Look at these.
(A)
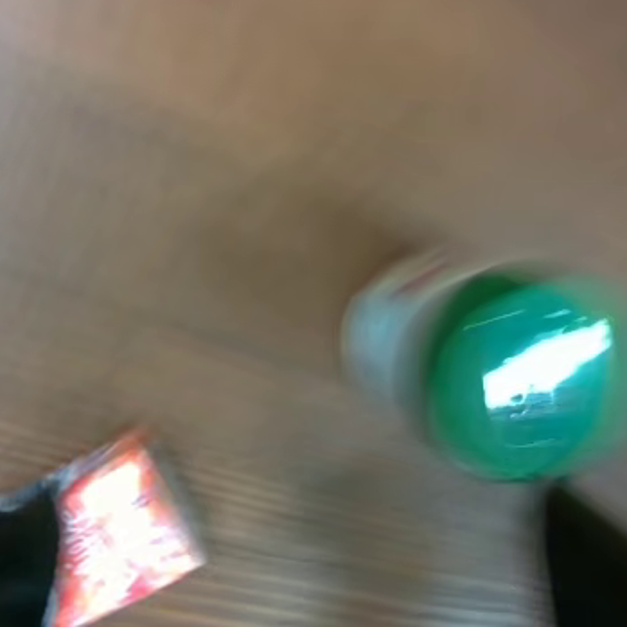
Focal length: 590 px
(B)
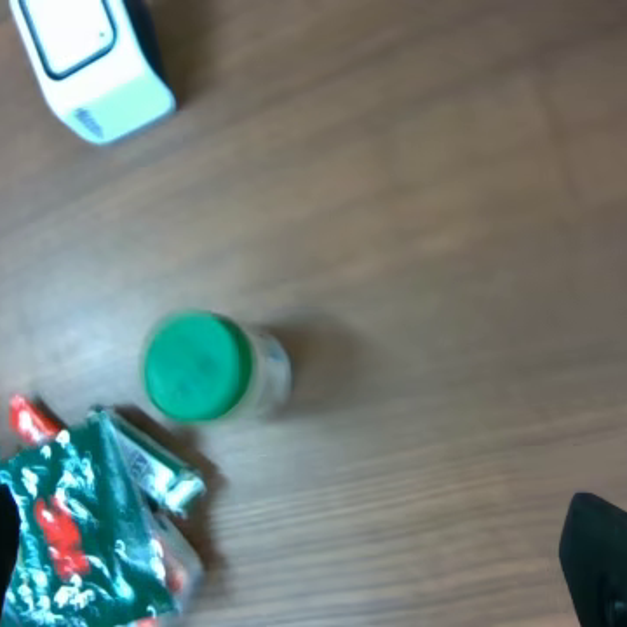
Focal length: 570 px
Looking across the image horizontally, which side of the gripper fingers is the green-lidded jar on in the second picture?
Left.
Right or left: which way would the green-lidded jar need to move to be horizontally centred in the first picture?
Left.
